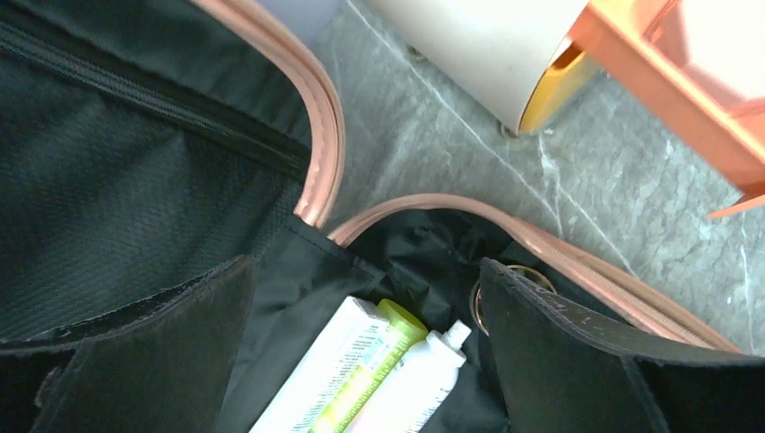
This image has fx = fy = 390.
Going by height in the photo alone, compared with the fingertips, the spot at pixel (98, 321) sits lower.
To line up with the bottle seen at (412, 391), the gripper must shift right.
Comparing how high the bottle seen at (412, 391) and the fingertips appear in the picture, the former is lower.
